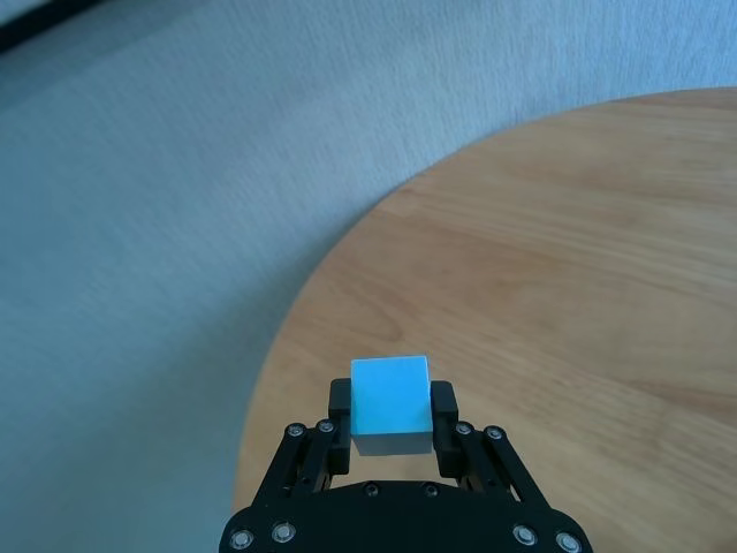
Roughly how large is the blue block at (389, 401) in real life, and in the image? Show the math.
True size ≈ 3.5 cm
Endpoints: (387, 357), (393, 452)
Size in the image = sqrt((393 - 387)^2 + (452 - 357)^2) = 95 px
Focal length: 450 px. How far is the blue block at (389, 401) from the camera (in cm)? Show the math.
Depth = focal length * true size / size in the image = 450 * 3.5 / 95 = 16.6 cm
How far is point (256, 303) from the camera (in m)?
0.469
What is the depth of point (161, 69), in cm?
30.5
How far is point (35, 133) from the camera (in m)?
0.298
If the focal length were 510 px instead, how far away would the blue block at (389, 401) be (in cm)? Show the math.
Depth = focal length * true size / size in the image = 510 * 3.5 / 95 = 18.8 cm
